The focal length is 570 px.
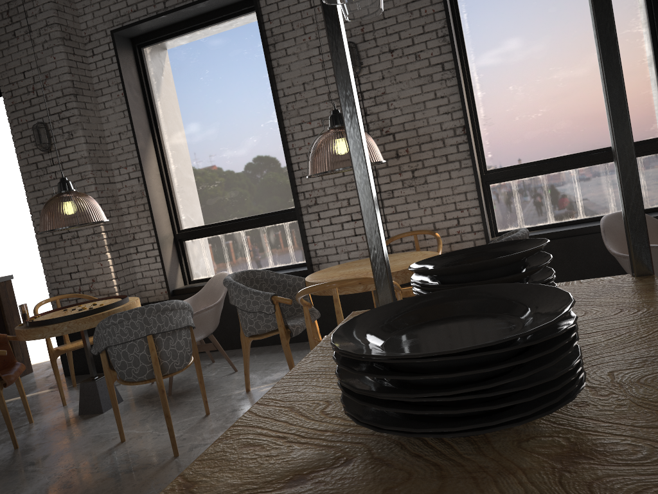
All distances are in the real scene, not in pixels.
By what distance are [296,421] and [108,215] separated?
545 centimetres

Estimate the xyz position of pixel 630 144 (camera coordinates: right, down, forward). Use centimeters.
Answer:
(64, -19, 120)

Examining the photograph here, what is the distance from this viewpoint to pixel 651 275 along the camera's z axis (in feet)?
3.98

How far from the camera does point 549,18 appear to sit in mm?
4744

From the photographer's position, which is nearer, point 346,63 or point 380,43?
point 346,63

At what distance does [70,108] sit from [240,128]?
1.65 m

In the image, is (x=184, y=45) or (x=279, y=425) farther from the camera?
(x=184, y=45)

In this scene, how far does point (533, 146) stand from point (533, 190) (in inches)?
15.0

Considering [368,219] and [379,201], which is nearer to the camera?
[368,219]

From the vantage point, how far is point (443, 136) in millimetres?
4845

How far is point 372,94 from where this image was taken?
4.99 m

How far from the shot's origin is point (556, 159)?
4825mm

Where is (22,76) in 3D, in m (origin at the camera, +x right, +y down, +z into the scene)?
(-3.07, -1.59, 5.71)

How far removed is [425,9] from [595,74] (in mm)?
1496

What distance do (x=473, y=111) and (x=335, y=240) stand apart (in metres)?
1.68

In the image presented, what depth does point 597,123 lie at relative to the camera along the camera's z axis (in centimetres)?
473

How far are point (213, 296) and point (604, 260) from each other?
3307mm

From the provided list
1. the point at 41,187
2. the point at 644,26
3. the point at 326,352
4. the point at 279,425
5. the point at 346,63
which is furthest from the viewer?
the point at 41,187

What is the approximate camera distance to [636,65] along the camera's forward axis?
15.1ft

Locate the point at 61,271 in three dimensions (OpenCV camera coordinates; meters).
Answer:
(-2.76, 0.38, 5.88)

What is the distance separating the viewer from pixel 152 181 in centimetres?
586

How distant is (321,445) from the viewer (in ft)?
2.32

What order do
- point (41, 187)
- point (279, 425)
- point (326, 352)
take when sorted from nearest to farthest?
point (279, 425) → point (326, 352) → point (41, 187)
